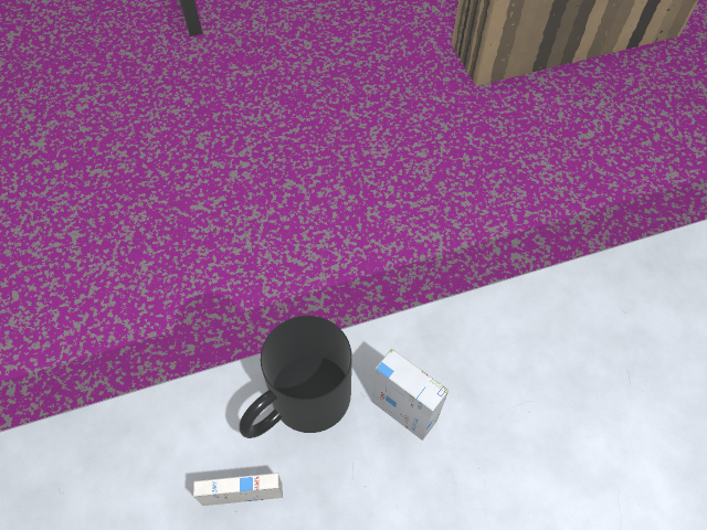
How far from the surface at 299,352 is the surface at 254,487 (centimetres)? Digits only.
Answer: 12.7
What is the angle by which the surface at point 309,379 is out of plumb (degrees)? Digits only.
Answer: 90
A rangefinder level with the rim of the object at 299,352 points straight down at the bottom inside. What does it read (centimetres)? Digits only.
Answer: 8.1
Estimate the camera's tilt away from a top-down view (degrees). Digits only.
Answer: 30
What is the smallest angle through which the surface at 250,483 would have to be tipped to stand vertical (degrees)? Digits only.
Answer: 90
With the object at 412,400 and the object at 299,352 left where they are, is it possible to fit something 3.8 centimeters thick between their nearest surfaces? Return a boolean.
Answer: false
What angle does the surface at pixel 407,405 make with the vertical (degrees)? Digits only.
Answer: 0
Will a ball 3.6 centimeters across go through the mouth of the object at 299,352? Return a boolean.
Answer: true
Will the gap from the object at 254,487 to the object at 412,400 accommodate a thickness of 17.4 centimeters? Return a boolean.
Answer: false
